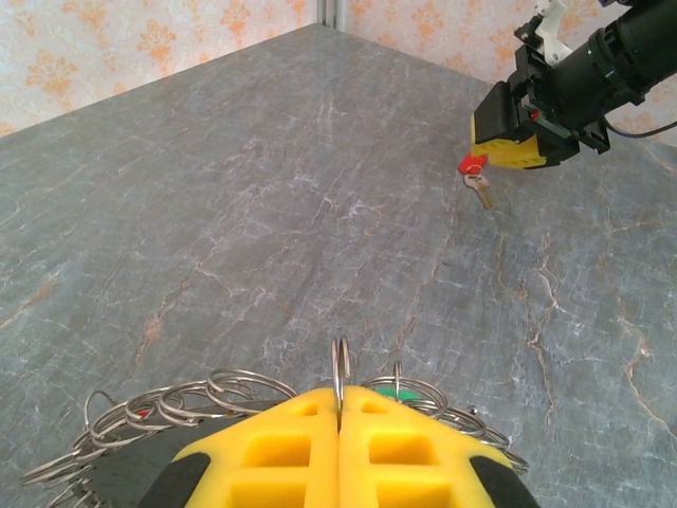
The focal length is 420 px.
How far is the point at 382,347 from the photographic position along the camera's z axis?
0.978ft

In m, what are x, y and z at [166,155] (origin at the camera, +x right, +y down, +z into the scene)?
(-0.181, -0.108, 0.450)

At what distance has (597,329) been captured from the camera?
315 mm

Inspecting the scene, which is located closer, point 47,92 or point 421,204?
point 421,204

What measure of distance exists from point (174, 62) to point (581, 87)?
20.83 inches

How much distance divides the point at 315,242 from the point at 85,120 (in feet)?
1.121

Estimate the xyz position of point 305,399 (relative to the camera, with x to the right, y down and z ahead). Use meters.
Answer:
(-0.006, 0.029, 0.084)

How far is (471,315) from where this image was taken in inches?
12.58

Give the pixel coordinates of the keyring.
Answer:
[212,394]

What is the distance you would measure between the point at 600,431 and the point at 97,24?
0.648m

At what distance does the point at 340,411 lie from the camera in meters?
0.079

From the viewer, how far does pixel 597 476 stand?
9.60 inches

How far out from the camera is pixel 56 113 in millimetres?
503

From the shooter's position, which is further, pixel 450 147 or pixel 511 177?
pixel 450 147

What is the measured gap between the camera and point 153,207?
391 millimetres

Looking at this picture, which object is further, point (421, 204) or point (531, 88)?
point (421, 204)

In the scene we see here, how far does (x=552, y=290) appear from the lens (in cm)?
34.0

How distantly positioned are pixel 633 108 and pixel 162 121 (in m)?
0.607
